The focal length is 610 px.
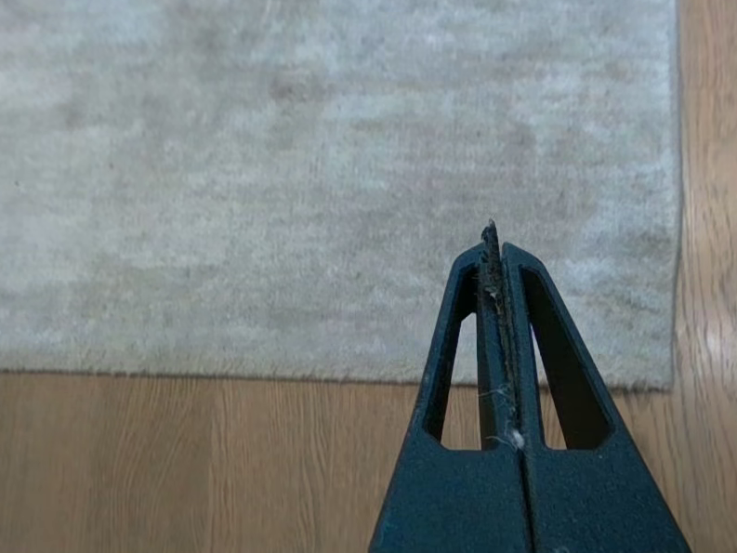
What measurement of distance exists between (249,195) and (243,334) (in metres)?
0.156

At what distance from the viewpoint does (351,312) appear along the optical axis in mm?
656

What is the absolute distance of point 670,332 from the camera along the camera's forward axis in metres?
0.589

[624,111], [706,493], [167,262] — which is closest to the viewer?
[706,493]

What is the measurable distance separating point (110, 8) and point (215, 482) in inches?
22.46

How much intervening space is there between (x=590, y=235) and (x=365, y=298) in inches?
9.86

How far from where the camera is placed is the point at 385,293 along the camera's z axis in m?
0.653

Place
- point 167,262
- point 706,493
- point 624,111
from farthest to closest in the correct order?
point 167,262 > point 624,111 > point 706,493

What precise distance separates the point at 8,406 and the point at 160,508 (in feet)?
0.693

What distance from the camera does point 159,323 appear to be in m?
0.694

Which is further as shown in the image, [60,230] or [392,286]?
[60,230]

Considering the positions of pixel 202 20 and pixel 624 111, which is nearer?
pixel 624 111

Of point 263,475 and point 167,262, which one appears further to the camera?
point 167,262

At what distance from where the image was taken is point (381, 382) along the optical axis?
64.3 cm

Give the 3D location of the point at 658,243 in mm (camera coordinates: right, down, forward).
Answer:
(306, -36, 603)

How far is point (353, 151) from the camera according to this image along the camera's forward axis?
0.688 meters

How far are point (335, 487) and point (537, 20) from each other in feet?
1.852

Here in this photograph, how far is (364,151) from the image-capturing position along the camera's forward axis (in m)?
0.686

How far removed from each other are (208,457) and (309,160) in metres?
0.344

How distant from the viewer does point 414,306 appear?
0.644m

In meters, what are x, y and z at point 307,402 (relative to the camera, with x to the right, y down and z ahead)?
(-0.064, 0.137, 0.655)

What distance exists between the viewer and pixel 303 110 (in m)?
0.708

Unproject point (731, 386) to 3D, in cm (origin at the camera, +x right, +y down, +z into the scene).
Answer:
(37.8, 11.4, 57.9)
